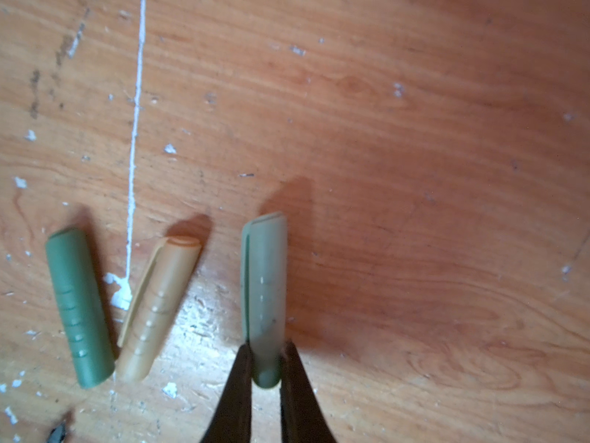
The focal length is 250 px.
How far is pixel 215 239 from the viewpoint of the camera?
9.5 centimetres

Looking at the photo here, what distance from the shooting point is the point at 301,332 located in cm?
10.3

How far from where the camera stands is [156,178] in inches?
3.52

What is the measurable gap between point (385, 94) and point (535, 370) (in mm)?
117

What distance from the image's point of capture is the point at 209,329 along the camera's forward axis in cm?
10.1

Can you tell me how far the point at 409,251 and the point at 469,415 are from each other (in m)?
0.072

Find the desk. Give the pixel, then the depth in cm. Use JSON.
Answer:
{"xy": [419, 154], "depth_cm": 9.4}

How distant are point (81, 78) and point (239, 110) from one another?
6.0 centimetres

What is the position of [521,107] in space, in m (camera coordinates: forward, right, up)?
(0.093, 0.077, 0.036)

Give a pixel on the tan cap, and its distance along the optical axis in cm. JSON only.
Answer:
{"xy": [154, 311], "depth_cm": 8.5}

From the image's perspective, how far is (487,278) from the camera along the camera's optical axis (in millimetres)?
103

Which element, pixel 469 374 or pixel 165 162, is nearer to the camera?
pixel 165 162

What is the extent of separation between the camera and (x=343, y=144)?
9.1 centimetres

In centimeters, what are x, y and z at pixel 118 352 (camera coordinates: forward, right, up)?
(10.0, -7.7, -5.3)

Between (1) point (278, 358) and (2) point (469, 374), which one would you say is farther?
(2) point (469, 374)

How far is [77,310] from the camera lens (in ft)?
0.283

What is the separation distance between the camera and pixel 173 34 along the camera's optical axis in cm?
8.1

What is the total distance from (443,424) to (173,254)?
0.422 feet

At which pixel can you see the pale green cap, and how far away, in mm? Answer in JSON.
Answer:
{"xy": [264, 287], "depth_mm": 83}
